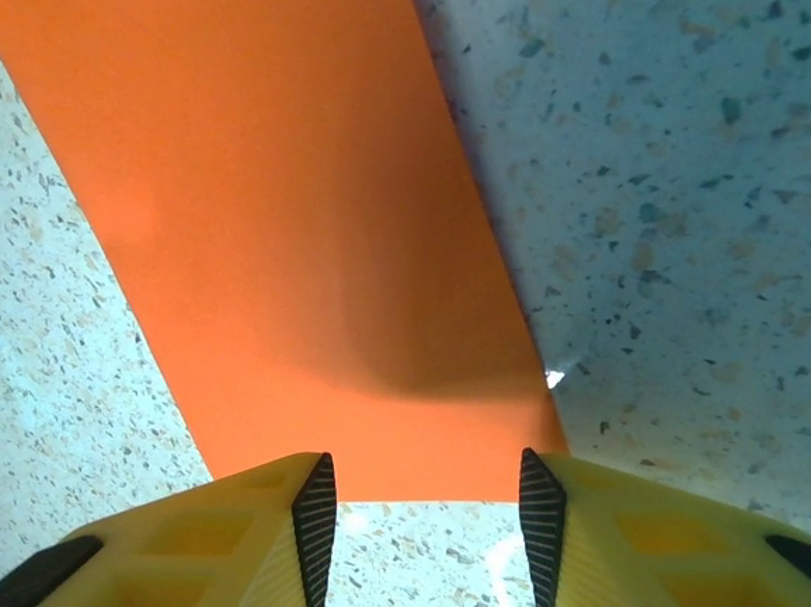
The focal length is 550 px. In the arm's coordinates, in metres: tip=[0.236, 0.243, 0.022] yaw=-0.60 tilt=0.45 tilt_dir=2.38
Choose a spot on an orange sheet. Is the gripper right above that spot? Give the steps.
Orange sheet: at (232, 96)
Where the gripper would land: (461, 428)
Gap right in the picture ~ -0.044 m
Gap up in the picture ~ 0.061 m
Picture right, in the arm's axes = (cos(yaw), sin(yaw)) = (cos(-0.60), sin(-0.60)) = (0.825, -0.565)
Picture up, in the arm's axes = (-sin(yaw), cos(yaw)) = (0.565, 0.825)
Move = gap right * picture right + gap up * picture up = -0.044 * (0.825, -0.565) + 0.061 * (0.565, 0.825) = (-0.002, 0.075) m
New position = tip + move = (0.236, 0.243) + (-0.002, 0.075) = (0.234, 0.318) m
Distance to move = sqrt((-0.002)**2 + 0.075**2) = 0.075 m
Lined up (within 0.02 m)? 0.075 >= 0.02, so no
